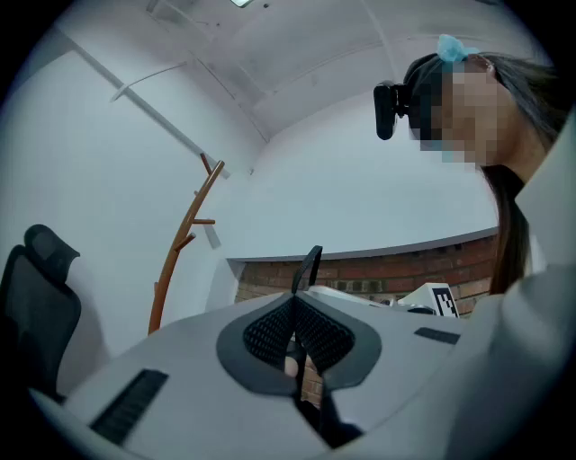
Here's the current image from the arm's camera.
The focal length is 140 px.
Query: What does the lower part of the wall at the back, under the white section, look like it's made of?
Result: It seems to be made of reddish-brown bricks.
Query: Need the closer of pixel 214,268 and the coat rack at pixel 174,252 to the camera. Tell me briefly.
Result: the coat rack at pixel 174,252
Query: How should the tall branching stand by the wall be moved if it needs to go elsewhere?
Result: Keep it upright, gripping the main pole.
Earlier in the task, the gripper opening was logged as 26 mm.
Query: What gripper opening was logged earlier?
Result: The gripper opening was logged as 26 mm.
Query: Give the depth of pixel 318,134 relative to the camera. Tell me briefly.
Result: The camera is 106.1 cm from pixel 318,134.
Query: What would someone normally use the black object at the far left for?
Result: Sitting on, as a chair.
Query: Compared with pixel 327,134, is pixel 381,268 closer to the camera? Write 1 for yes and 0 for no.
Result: 1
